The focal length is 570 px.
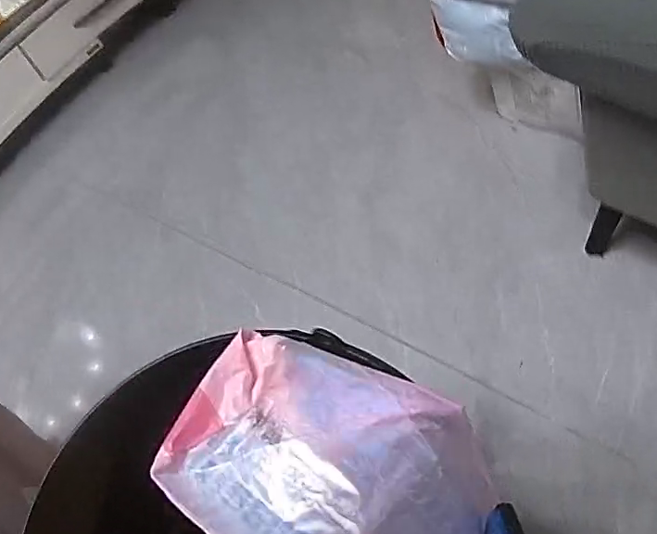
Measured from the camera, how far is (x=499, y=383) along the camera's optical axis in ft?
2.11

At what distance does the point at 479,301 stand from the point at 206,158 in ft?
2.34

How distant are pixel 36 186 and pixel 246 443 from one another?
5.486ft

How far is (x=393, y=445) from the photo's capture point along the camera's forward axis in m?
0.11

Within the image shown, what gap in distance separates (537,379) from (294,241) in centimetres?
45.4

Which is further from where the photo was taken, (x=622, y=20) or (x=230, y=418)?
(x=622, y=20)

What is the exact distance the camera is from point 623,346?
24.11 inches

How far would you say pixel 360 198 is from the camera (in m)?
0.93

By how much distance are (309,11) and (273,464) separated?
162.9 cm

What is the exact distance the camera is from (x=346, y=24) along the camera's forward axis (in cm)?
139.2

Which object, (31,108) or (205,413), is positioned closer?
(205,413)

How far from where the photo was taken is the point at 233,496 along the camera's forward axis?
101 mm

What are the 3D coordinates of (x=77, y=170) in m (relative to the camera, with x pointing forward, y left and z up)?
(1.453, 0.686, 0.287)

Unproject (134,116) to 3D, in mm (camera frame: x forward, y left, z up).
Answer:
(1509, 542, 436)

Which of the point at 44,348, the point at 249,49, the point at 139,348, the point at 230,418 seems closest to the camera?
the point at 230,418

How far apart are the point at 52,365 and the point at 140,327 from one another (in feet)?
0.73

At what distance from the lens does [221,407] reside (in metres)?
0.12

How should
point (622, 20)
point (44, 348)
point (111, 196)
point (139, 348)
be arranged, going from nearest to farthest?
point (622, 20)
point (139, 348)
point (44, 348)
point (111, 196)

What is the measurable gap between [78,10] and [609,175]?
180.7 centimetres

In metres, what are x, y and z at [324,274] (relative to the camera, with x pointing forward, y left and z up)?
(0.856, 0.006, -0.011)

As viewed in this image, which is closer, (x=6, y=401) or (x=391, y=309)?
(x=391, y=309)

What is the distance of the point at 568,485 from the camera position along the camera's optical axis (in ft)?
1.77

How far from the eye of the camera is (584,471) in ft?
1.78
